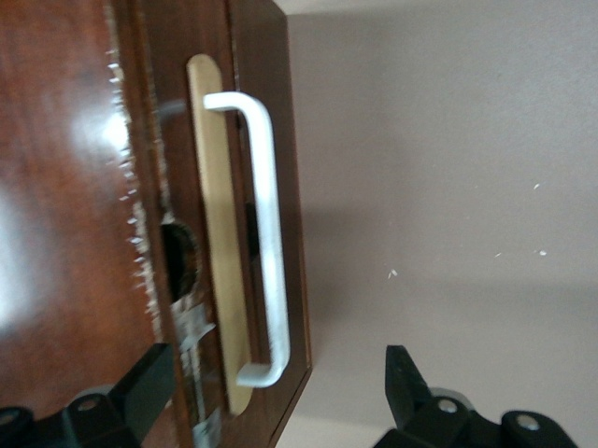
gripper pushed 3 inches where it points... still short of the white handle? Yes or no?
no

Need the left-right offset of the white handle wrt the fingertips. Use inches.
left by 0.7

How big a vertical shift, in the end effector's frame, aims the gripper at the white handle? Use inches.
down by 1.1

